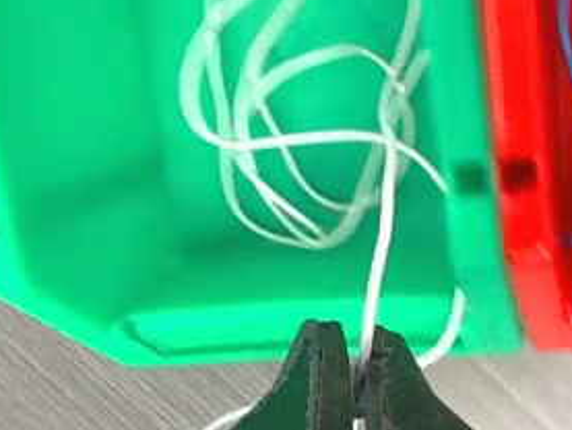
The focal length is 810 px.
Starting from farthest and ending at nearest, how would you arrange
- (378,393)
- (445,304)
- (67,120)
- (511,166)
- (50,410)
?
(50,410)
(67,120)
(445,304)
(511,166)
(378,393)

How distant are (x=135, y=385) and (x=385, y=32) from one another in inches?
5.87

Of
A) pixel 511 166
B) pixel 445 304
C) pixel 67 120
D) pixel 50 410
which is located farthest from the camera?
pixel 50 410

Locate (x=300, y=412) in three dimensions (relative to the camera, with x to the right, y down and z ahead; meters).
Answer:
(0.002, 0.025, 0.101)

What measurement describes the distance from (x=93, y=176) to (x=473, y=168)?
0.11 metres

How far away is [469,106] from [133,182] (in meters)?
0.12

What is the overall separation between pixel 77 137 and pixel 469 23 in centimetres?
11.5

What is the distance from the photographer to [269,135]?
0.25 metres

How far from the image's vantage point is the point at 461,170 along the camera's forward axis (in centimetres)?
15.8

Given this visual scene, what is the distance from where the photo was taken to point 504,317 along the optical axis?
18.5cm

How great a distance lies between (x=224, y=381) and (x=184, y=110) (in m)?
0.09

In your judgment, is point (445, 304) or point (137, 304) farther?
point (137, 304)

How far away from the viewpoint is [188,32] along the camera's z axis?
25.0cm

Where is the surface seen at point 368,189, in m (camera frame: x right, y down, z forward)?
(0.025, -0.008, 0.242)

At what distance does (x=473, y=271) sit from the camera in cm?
16.6

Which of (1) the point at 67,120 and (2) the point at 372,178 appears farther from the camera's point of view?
(2) the point at 372,178

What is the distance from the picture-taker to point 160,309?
228mm

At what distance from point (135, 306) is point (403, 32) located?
0.11 m

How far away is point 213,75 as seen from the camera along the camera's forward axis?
25.1 centimetres

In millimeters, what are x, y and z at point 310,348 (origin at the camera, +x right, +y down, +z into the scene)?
(4, 22, 132)

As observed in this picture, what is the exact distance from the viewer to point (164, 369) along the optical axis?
283 mm

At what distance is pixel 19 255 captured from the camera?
201 millimetres

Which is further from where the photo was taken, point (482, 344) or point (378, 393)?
point (482, 344)
